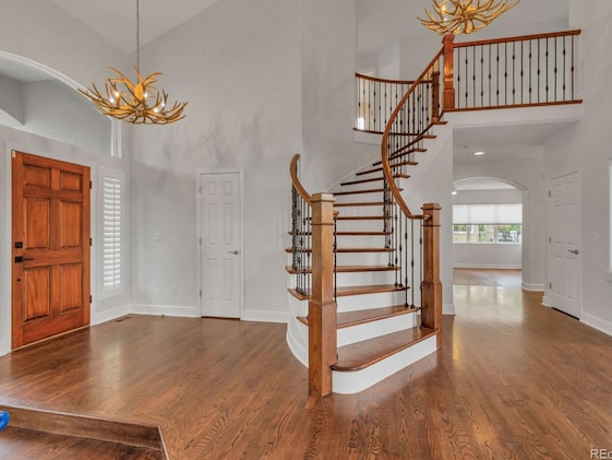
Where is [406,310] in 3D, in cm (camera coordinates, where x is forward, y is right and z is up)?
(349, 101, -81)

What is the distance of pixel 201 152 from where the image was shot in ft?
16.8

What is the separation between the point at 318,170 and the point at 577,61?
385 centimetres

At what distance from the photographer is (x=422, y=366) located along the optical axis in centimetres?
310

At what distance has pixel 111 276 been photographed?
505 centimetres

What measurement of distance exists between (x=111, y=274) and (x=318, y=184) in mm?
3249

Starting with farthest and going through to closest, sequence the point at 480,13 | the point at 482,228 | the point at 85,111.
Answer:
the point at 482,228 > the point at 85,111 > the point at 480,13

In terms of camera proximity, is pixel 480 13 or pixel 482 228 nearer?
pixel 480 13

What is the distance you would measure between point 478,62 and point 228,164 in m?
5.36

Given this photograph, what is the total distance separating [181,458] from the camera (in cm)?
191

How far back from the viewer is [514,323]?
451cm

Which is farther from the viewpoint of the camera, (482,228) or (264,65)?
(482,228)

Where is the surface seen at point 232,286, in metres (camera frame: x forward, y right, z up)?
(4.96, -1.03, -0.80)

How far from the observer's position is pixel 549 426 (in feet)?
6.98

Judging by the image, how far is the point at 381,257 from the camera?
4.12 meters

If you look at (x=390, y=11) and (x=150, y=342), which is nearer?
(x=150, y=342)

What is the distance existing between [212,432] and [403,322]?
2.08 metres

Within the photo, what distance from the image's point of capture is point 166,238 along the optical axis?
5225mm

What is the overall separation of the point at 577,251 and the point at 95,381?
5836 mm

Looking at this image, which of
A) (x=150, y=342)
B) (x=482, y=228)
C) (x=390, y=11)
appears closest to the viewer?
(x=150, y=342)

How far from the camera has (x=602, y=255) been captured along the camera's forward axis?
4179 millimetres

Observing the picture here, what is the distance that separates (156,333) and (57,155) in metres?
2.45

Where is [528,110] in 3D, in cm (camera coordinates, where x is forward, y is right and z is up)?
(482, 311, 166)
